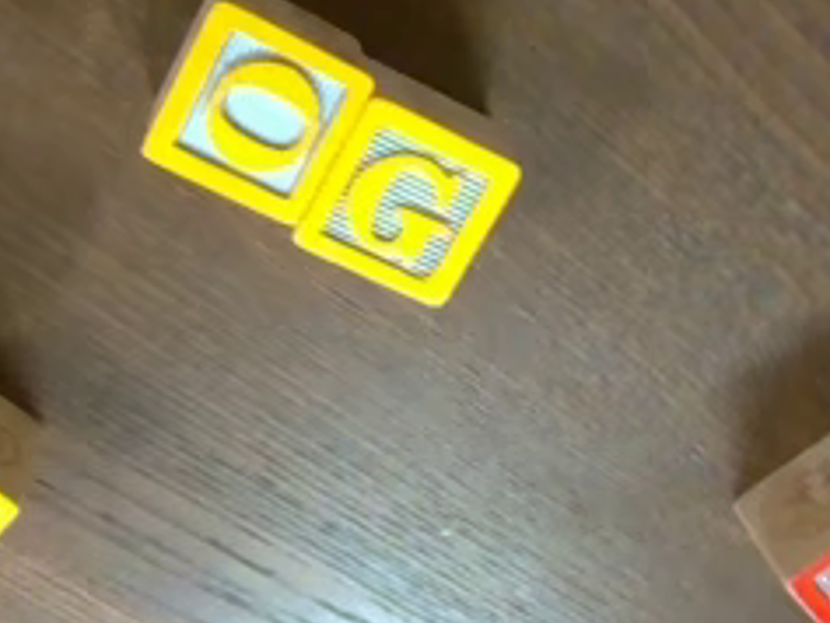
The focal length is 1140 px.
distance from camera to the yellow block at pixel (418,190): 200 millimeters
